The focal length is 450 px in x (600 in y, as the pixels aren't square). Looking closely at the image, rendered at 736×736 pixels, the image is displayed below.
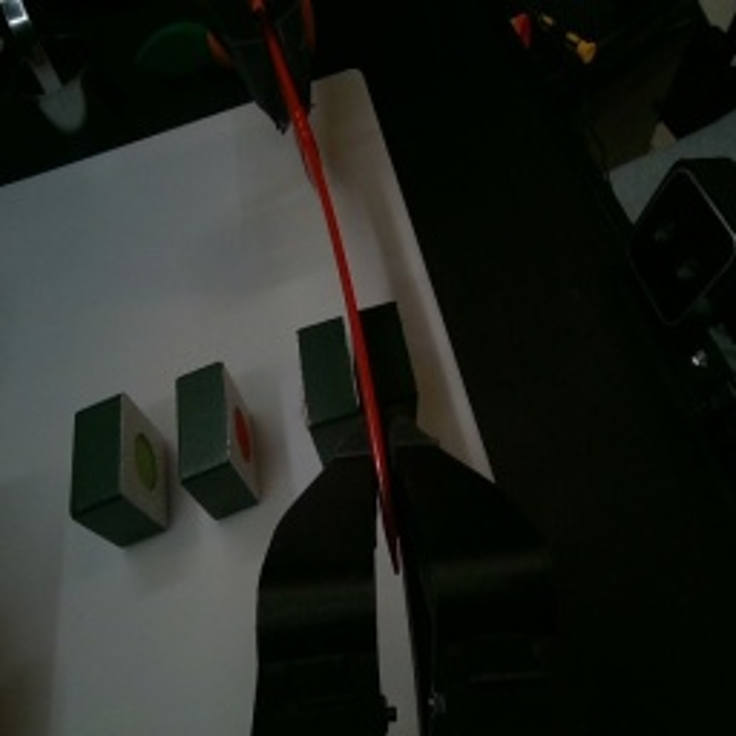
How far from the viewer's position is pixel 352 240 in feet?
0.759

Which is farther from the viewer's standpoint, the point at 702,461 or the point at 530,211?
the point at 530,211

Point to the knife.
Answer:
[332, 231]

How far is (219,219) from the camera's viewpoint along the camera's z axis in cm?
25.4

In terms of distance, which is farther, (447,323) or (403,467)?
(447,323)

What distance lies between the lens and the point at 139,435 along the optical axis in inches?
6.94

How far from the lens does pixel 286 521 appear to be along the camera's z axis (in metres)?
0.085

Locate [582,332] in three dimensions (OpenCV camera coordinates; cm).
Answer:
(9.1, -1.2, 18.9)

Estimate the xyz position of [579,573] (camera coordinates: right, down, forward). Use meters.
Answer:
(0.072, 0.053, 0.151)

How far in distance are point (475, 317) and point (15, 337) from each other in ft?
0.801

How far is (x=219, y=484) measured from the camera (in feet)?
0.531

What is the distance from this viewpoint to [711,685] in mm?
133

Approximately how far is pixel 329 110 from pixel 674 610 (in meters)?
0.261

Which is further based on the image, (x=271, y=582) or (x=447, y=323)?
(x=447, y=323)

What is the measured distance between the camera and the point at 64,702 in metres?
0.159

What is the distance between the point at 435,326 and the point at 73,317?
0.195 metres

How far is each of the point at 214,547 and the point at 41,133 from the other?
0.297m

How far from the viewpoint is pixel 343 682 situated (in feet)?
0.227
